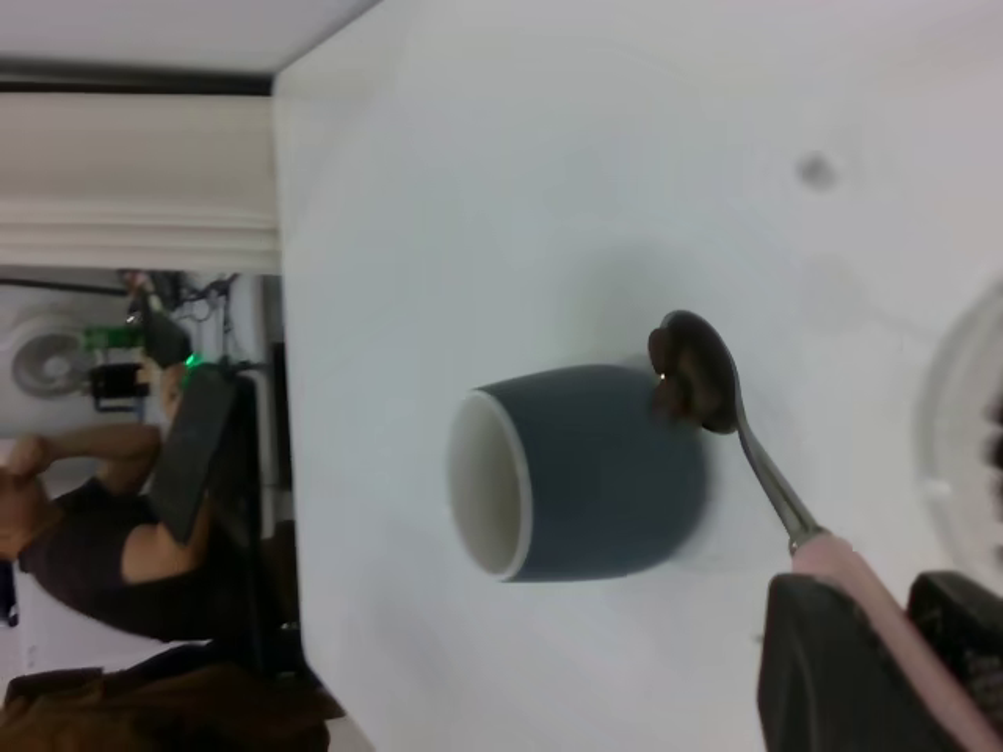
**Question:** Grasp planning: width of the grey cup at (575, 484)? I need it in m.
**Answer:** 0.109 m

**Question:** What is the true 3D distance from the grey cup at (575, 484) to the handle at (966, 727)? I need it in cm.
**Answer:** 25.2 cm

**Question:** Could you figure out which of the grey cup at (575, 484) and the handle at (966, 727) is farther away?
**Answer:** the grey cup

